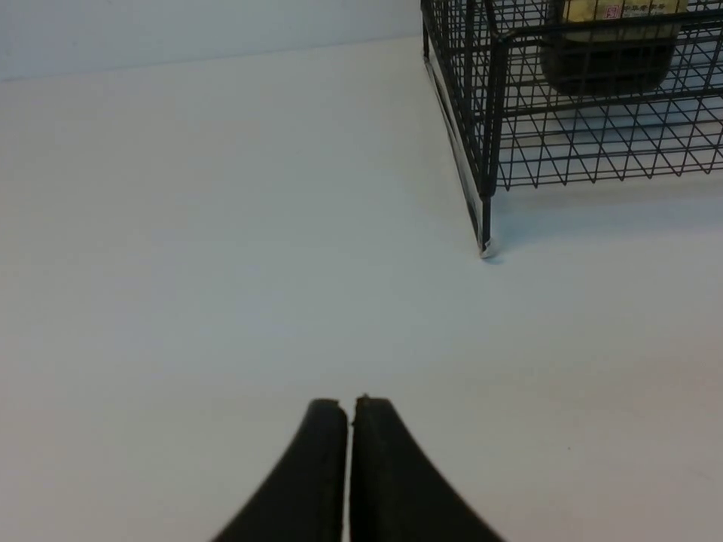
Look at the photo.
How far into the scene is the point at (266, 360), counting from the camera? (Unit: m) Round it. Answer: about 0.31 m
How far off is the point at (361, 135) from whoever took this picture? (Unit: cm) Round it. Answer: about 45 cm
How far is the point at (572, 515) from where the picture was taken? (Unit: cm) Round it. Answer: about 25 cm
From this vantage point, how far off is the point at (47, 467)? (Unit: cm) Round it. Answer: about 28 cm
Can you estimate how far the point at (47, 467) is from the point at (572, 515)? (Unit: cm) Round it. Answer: about 21 cm
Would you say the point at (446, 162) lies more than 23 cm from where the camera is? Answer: yes
